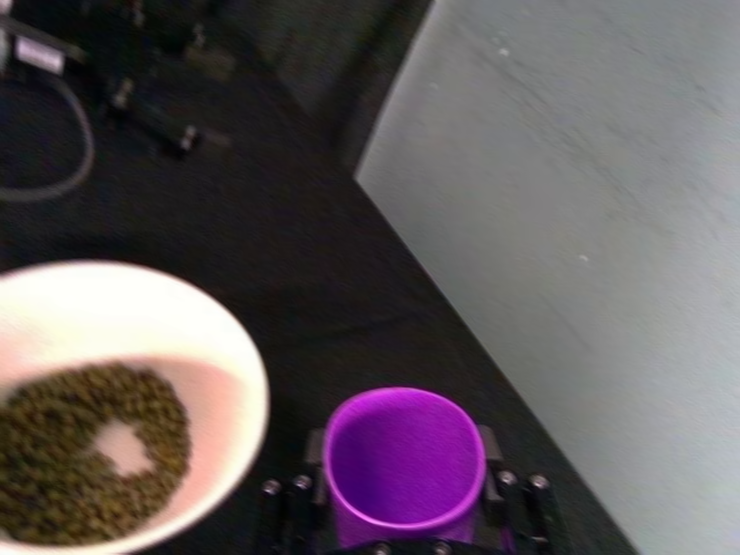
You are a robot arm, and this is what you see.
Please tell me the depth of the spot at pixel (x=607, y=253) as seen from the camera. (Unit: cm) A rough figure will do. About 63 cm.
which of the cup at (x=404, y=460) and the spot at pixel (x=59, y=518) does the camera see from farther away The spot at pixel (x=59, y=518) is farther.
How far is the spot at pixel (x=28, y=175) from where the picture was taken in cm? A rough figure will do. Approximately 34 cm.
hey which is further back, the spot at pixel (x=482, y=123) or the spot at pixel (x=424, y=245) The spot at pixel (x=424, y=245) lies farther out.
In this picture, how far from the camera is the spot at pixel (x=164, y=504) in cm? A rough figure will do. Maybe 21 cm.
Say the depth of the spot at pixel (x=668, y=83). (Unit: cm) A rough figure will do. Roughly 56 cm from the viewpoint.
